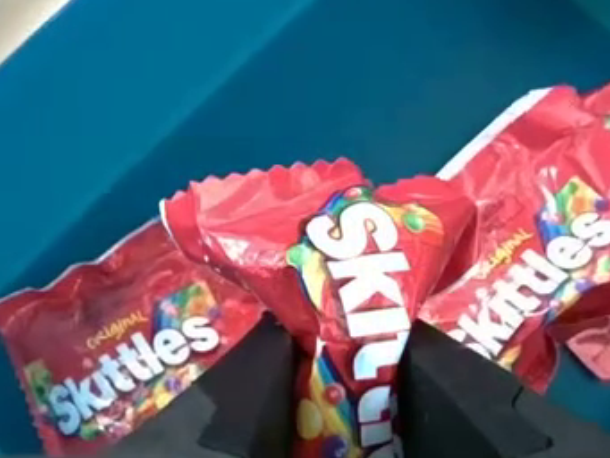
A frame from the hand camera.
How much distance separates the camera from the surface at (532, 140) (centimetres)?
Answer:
Roughly 16.7 centimetres.
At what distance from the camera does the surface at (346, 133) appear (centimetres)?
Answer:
Roughly 18.8 centimetres.
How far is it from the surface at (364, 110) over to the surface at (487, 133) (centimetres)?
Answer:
Roughly 3.9 centimetres.
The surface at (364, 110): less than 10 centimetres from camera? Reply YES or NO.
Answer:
NO.
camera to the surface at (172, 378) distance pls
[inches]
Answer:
Roughly 6.6 inches.
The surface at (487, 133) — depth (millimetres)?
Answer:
Roughly 175 millimetres.
